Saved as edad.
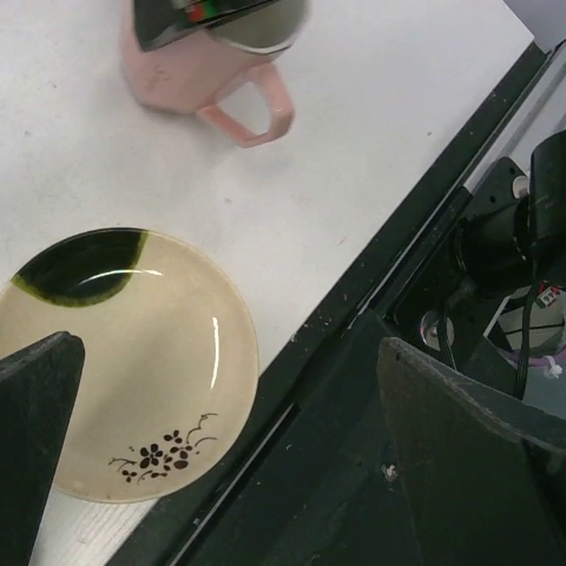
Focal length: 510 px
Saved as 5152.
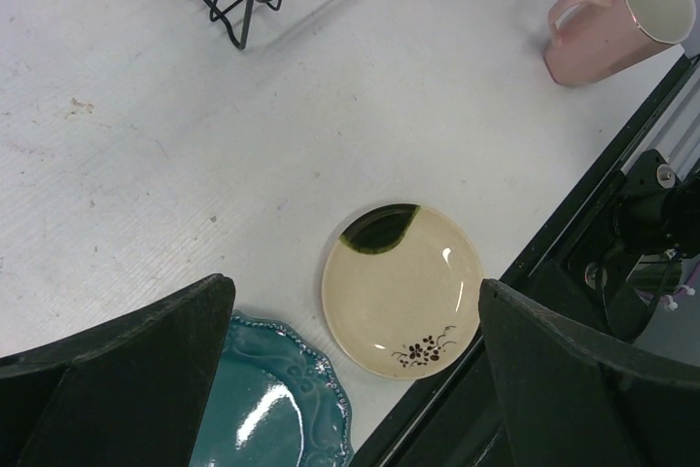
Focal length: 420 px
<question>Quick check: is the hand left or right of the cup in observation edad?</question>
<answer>Right</answer>
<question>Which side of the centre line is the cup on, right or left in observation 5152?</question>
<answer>Right</answer>
